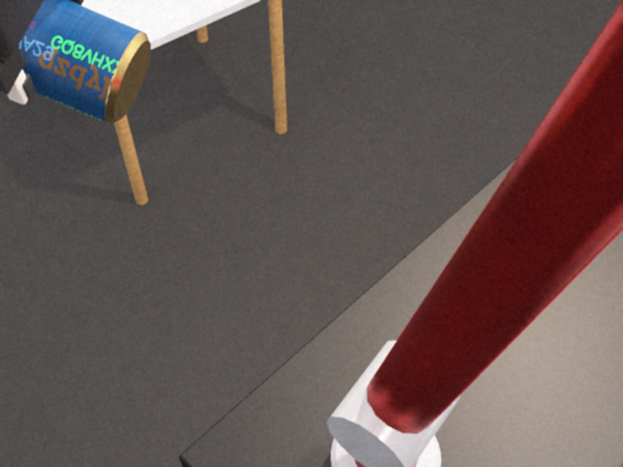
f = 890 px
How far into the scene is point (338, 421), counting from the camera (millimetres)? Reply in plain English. That's 652 millimeters.
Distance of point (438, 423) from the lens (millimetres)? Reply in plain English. About 660 millimeters from the camera.
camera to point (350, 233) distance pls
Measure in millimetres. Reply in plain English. It's roughly 1992 millimeters from the lens.
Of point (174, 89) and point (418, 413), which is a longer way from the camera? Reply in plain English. Point (174, 89) is further.
